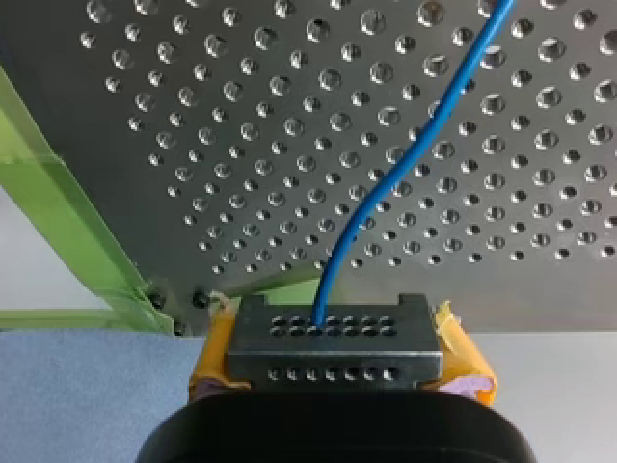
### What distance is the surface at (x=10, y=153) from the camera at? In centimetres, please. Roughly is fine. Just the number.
28

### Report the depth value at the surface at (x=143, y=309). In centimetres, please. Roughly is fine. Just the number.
37

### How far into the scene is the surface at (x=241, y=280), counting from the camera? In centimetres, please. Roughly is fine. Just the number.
33

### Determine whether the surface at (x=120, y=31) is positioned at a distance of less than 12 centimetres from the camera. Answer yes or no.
no

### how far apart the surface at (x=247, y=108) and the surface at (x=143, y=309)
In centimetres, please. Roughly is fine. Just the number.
18

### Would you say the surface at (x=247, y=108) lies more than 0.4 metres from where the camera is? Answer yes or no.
no

